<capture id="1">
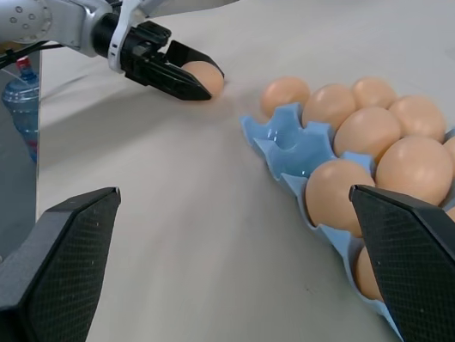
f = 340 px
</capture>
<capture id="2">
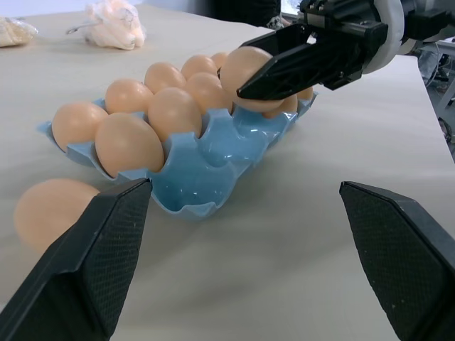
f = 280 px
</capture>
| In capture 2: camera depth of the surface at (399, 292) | 2.8 inches |
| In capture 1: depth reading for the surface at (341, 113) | 11.0 inches |
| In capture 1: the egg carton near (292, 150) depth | 10.5 inches |
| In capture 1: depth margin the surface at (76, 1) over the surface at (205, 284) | 5.3 inches |
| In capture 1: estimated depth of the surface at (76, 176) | 11.8 inches |
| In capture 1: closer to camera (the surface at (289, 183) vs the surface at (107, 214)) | the surface at (107, 214) |
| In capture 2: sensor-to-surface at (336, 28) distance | 7.2 inches |
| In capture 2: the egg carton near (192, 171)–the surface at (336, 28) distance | 5.3 inches |
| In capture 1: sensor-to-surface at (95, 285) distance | 3.2 inches |
